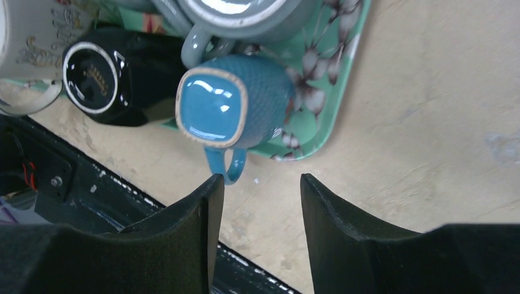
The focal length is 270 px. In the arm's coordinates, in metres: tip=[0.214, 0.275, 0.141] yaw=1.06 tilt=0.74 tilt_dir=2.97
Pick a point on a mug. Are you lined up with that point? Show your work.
Mug: at (235, 92)
Spot straight below the gripper: (299, 141)
Gap right in the image: about -0.023 m
Gap up in the image: about 0.048 m
Image right, in the arm's axes = (cos(yaw), sin(yaw)) = (cos(1.06), sin(1.06)) = (0.489, 0.872)
Image up, in the arm's axes = (-sin(yaw), cos(yaw)) = (-0.872, 0.489)
Move = gap right * image right + gap up * image up = -0.023 * (0.489, 0.872) + 0.048 * (-0.872, 0.489) = (-0.053, 0.003) m
Goal = tip + move = (0.214, 0.275) + (-0.053, 0.003) = (0.161, 0.278) m
Distance to move = sqrt((-0.053)^2 + 0.003^2) = 0.053 m
Lined up (within 0.02 m)? 0.053 >= 0.02, so no
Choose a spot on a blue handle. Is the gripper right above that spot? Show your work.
Blue handle: at (232, 174)
Spot straight below the gripper: (299, 141)
Gap right in the image: about -0.051 m
Gap up in the image: about -0.024 m
Image right, in the arm's axes = (cos(yaw), sin(yaw)) = (cos(1.06), sin(1.06)) = (0.489, 0.872)
Image up, in the arm's axes = (-sin(yaw), cos(yaw)) = (-0.872, 0.489)
Move = gap right * image right + gap up * image up = -0.051 * (0.489, 0.872) + (-0.024) * (-0.872, 0.489) = (-0.004, -0.056) m
Goal = tip + move = (0.214, 0.275) + (-0.004, -0.056) = (0.210, 0.219) m
Distance to move = sqrt((-0.004)^2 + (-0.056)^2) = 0.056 m
Lined up (within 0.02 m)? 0.056 >= 0.02, so no
